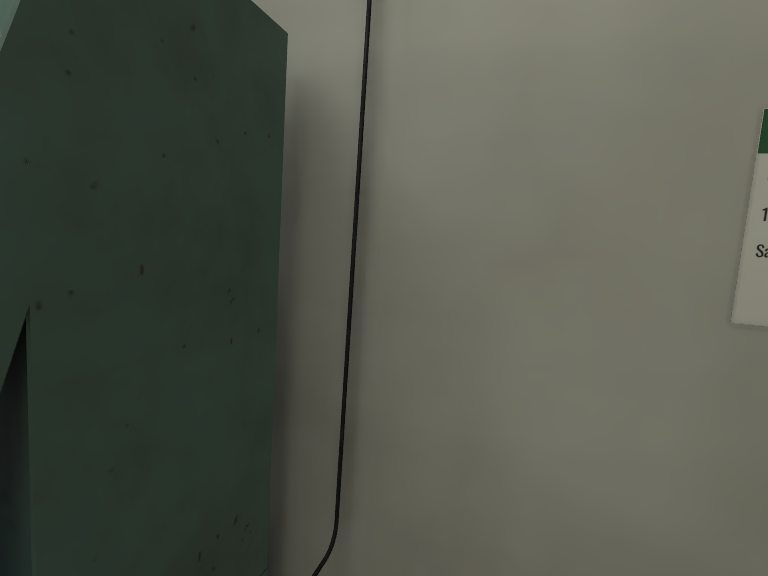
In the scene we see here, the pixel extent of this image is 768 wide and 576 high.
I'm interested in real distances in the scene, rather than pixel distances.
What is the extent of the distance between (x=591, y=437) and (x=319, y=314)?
48.5 cm

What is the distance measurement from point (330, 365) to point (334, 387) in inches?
1.61

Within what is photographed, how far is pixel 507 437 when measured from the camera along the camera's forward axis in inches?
27.49

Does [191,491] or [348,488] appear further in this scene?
[348,488]

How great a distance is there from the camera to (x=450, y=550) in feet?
2.443

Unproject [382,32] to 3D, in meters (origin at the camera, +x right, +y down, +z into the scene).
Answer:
(-0.002, -0.417, 0.708)

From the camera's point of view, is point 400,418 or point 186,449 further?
point 400,418

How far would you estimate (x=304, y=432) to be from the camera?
2.679 ft

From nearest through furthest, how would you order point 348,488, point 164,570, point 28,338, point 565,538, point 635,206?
point 28,338 < point 164,570 < point 635,206 < point 565,538 < point 348,488

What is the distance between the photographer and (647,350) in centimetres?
62.5

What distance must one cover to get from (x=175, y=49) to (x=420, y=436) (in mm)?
650

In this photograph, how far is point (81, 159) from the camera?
386 mm

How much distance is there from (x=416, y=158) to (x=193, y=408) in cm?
49.4

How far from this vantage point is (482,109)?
669mm

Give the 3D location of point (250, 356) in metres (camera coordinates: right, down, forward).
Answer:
(-0.203, 0.104, 0.659)

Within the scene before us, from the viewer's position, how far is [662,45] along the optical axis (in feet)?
1.933

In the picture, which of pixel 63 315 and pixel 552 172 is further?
pixel 552 172

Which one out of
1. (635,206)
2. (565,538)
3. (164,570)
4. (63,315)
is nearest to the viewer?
(63,315)

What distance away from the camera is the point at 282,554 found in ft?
2.806

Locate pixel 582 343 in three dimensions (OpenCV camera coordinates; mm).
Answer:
(298, 83, 652)

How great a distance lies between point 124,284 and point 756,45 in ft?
2.663

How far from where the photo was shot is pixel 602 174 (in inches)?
24.60

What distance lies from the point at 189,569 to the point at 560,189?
737 mm
